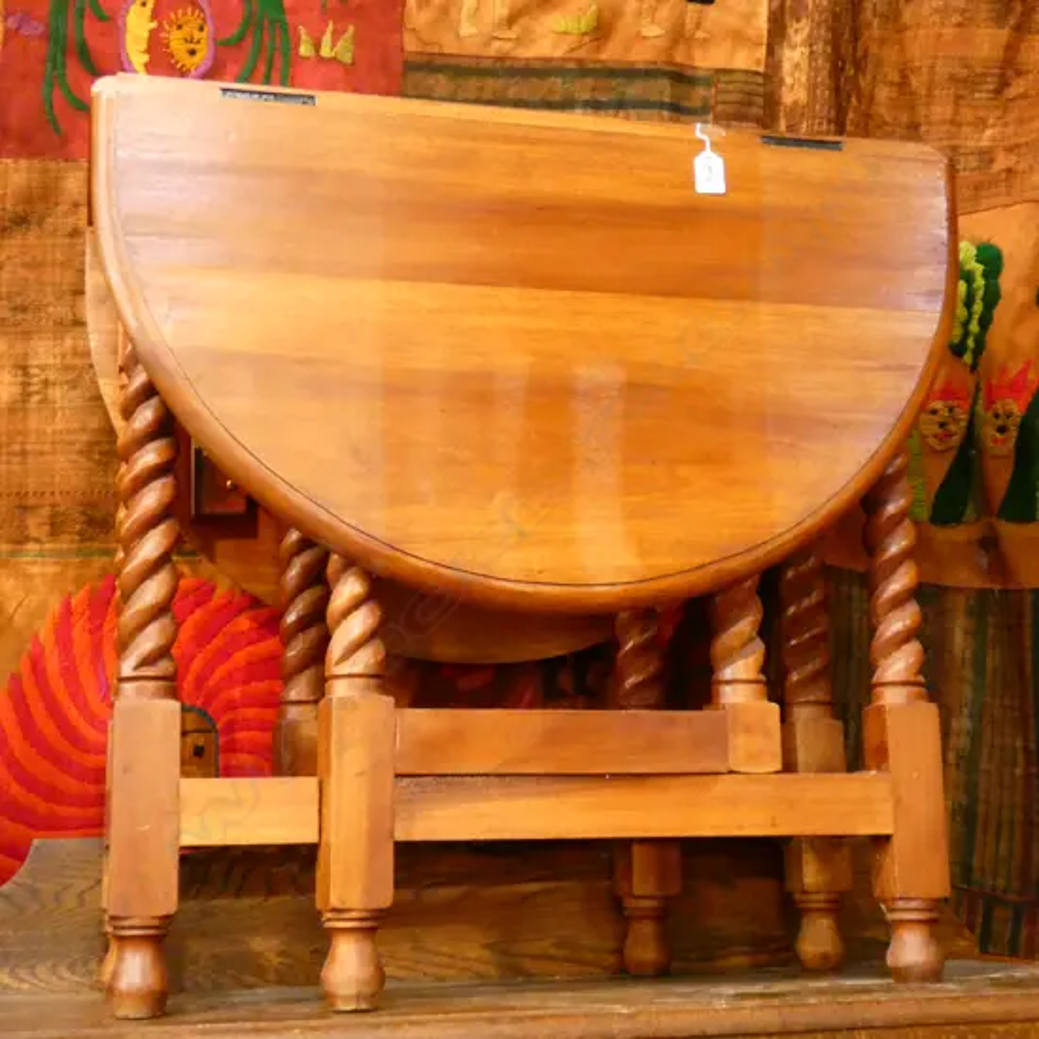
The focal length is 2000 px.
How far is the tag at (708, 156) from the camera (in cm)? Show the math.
Edges: (707, 125), (710, 196)
Real span ≈ 6.1 cm
Span in pixels = √((710 - 707)² + (196 - 125)²) = 71 px
Depth = focal length × real span / span in pixels = 2000 × 6.1 / 71 = 171.8 cm
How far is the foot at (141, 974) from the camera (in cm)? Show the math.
Edges: (138, 917), (137, 1019)
Real span ≈ 7.8 cm
Span in pixels = √((138 - 137)² + (1019 - 917)²) = 102 px
Depth = focal length × real span / span in pixels = 2000 × 7.8 / 102 = 152.9 cm
